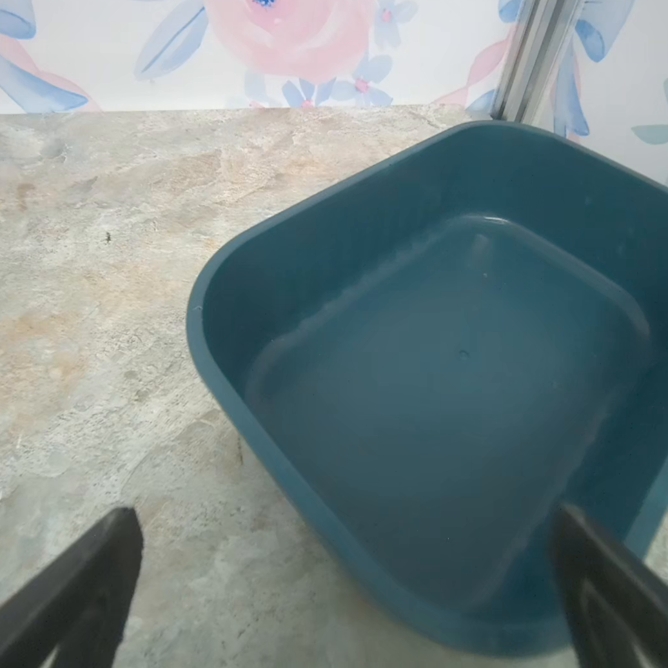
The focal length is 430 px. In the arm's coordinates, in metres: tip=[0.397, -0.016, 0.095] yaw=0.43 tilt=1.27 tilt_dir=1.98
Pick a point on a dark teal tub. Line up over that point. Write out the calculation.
Dark teal tub: at (466, 337)
Spot straight below the gripper: (324, 621)
Offset right in the picture ≈ 0.074 m
Offset up in the picture ≈ 0.119 m
Picture right, in the arm's axes = (cos(yaw), sin(yaw)) = (cos(0.43), sin(0.43)) = (0.909, 0.417)
Picture up, in the arm's axes = (-sin(yaw), cos(yaw)) = (-0.417, 0.909)
Move = offset right × picture right + offset up × picture up = 0.074 × (0.909, 0.417) + 0.119 × (-0.417, 0.909) = (0.018, 0.139) m
Goal = tip + move = (0.397, -0.016) + (0.018, 0.139) = (0.415, 0.123) m
Length of the move = √(0.018² + 0.139²) = 0.140 m
Lined up before the move (within 0.02 m)? 0.140 ≥ 0.02, so no
